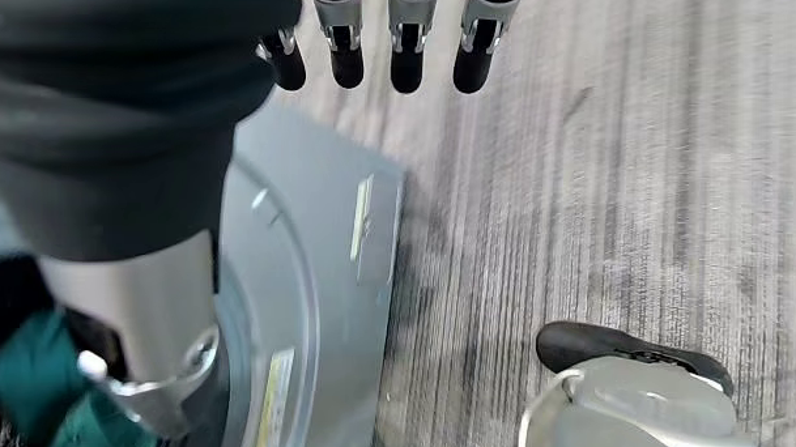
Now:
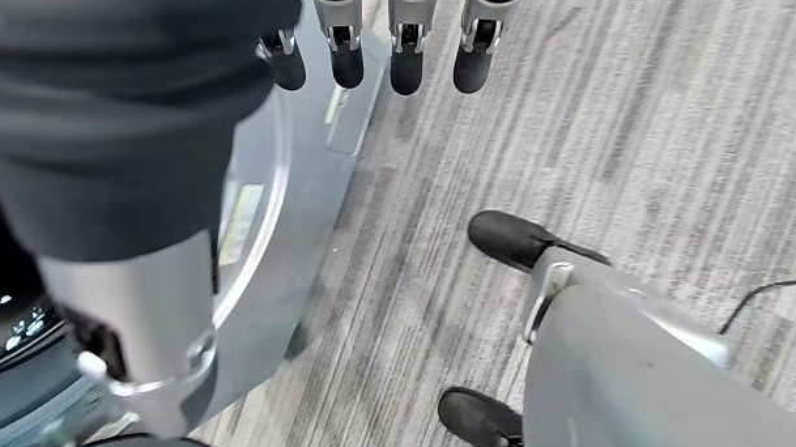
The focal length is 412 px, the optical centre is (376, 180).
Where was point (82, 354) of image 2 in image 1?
on the gripper
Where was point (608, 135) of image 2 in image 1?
[664, 211]
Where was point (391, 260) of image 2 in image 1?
[456, 402]
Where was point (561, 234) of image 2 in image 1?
[649, 337]
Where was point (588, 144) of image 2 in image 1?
[645, 225]
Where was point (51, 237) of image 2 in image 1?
on the gripper
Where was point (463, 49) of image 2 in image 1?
on the gripper
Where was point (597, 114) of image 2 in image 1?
[644, 191]
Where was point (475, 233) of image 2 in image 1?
[545, 352]
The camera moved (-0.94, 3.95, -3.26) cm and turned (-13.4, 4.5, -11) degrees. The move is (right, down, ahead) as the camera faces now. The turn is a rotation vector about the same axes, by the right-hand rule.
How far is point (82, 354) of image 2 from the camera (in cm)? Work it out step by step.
Match in image 1: it moves with the camera, so can't triangulate
Depth: about 7.7 cm
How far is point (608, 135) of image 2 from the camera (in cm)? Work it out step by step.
Match in image 1: (664, 211)
Lens distortion: small
With the camera's turn undone = (664, 211) rotated by (13.4, -4.5, 11) degrees = (616, 164)
Parallax in y = 164 - 135 = 29 px
Pixels from centre = 164 - 180 = -16 px
Depth = (focal length * move down - pixels from centre * move ahead) / parallax = (412 * 3.95 - (-16) * (-3.26)) / 29 = (1627.4 - 52.16) / 29 = 1575.24 / 29 = 54.3 cm
